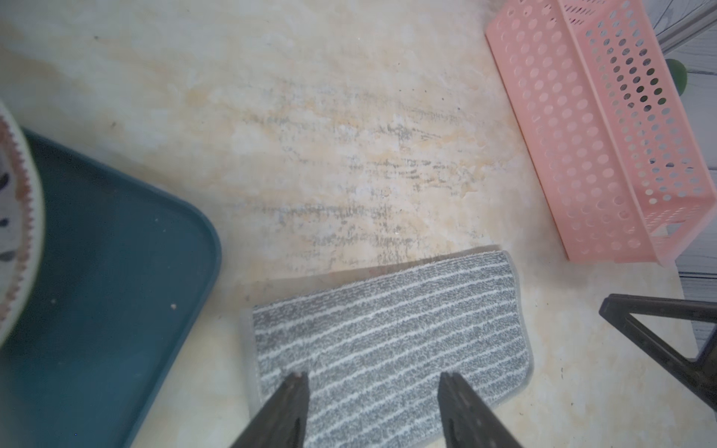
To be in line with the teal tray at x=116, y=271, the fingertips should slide 13.8 centimeters to the left.
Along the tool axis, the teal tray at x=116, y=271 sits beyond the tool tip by 5.3 centimeters.
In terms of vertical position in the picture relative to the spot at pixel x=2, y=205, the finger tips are further down.
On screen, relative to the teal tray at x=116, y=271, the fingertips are lower.
